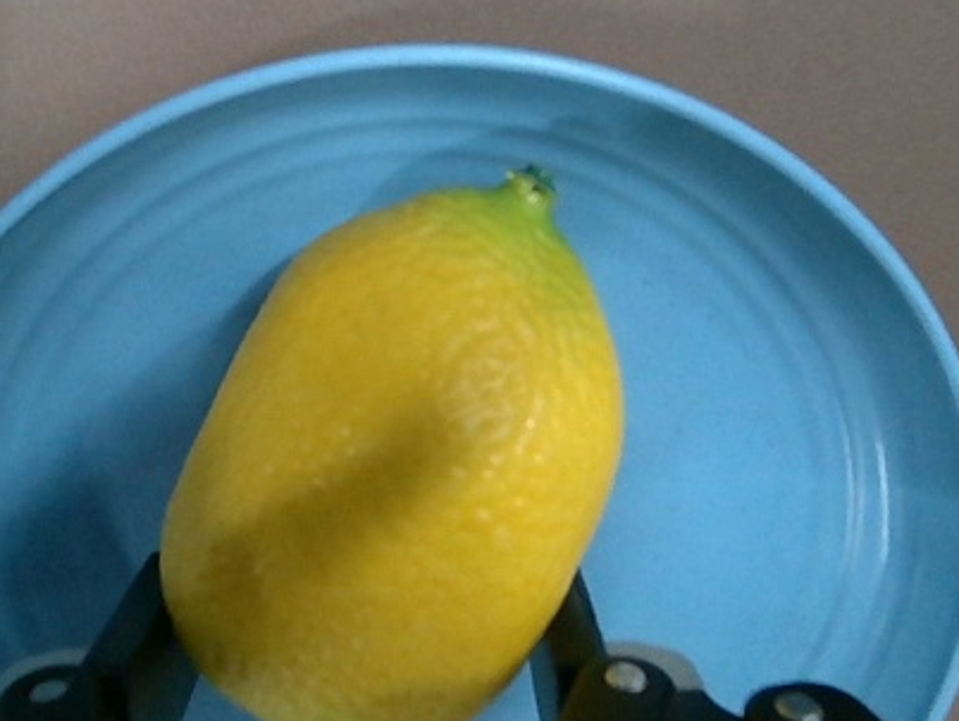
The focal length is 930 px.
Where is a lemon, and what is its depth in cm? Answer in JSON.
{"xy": [387, 502], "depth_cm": 11.8}
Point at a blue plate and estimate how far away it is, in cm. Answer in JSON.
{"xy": [795, 533], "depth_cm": 18.0}
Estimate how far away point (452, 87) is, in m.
0.145
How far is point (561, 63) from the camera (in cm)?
13.3
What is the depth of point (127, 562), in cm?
18.6
